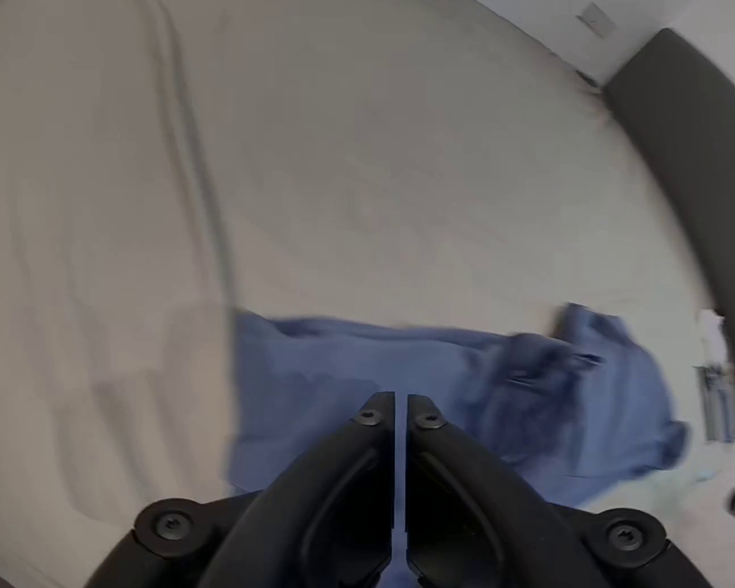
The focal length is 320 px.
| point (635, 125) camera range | 86 centimeters. |
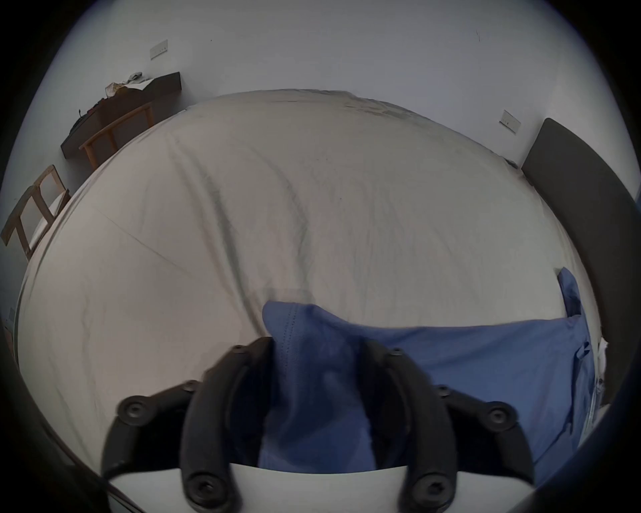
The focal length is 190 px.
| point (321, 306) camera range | 12 centimeters. |
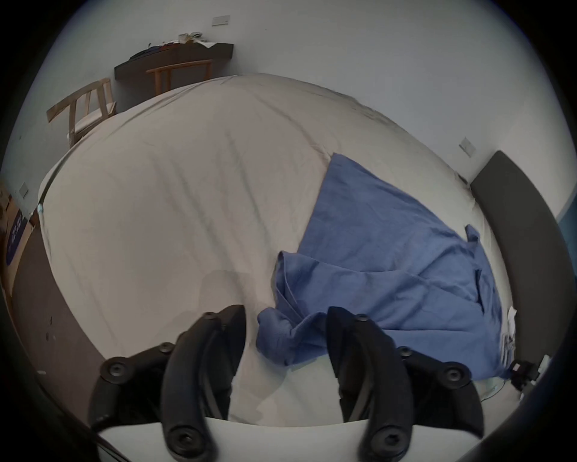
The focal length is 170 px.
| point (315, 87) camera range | 86 centimeters. |
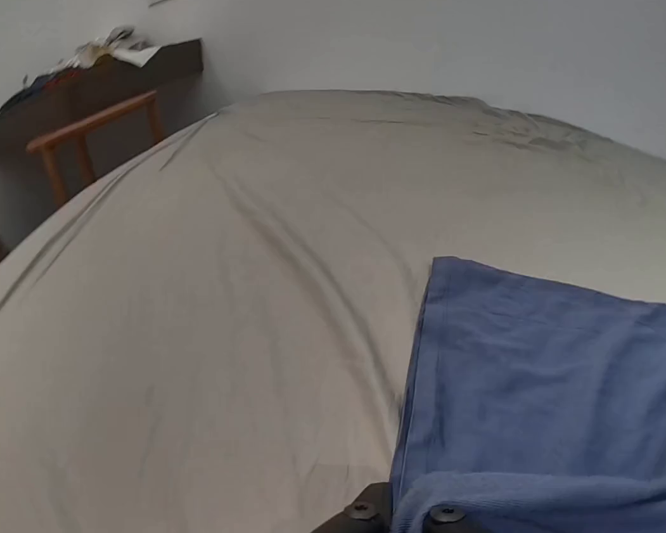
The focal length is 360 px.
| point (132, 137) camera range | 109 centimeters. |
